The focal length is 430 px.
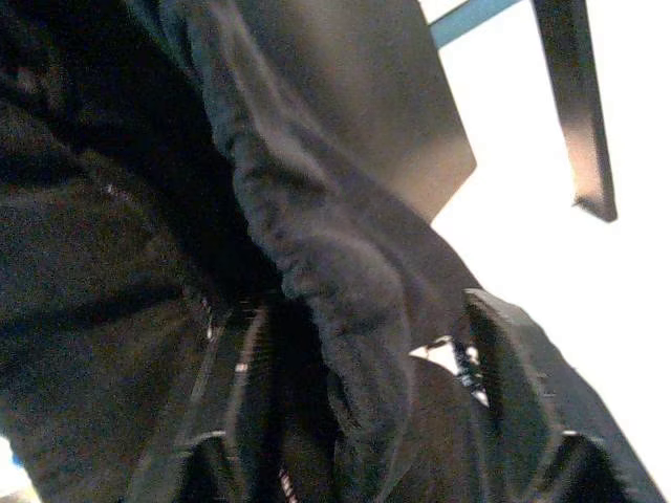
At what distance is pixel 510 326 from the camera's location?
0.282ft

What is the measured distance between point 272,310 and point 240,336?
11 mm

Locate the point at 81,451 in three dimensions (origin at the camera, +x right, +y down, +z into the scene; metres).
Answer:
(-0.051, 0.041, 0.084)

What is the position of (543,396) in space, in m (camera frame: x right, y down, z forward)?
(0.034, 0.025, 0.070)

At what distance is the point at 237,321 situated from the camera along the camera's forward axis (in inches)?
3.45

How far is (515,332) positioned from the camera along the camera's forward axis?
0.276 feet

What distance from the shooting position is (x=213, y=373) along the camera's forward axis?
0.075m

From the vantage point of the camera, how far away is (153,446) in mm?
65

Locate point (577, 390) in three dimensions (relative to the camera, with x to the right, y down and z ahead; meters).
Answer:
(0.040, 0.024, 0.069)

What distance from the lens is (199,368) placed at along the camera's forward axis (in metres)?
0.078

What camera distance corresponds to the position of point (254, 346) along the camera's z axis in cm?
8.3

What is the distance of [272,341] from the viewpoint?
90 mm

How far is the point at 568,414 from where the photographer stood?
6.6 centimetres

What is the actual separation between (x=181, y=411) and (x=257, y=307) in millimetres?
28

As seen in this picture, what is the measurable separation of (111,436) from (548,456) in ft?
0.270
